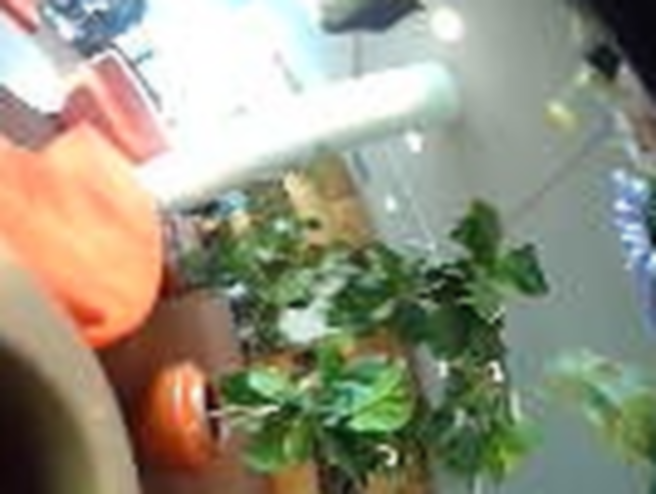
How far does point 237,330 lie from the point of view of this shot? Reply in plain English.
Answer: Looking through the camera, point 237,330 is about 5.70 meters away.
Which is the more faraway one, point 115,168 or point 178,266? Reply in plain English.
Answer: Between point 115,168 and point 178,266, the one lying at greater depth is point 178,266.
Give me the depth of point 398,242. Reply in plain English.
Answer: Point 398,242 has a depth from the camera of 6.18 meters.
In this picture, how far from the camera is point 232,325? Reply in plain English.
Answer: Point 232,325 is at a depth of 5.68 meters.
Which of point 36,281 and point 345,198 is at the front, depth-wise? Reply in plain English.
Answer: Of point 345,198 and point 36,281, the one nearer the lens is point 36,281.
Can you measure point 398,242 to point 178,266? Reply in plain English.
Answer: distance from point 398,242 to point 178,266 is roughly 3.80 meters
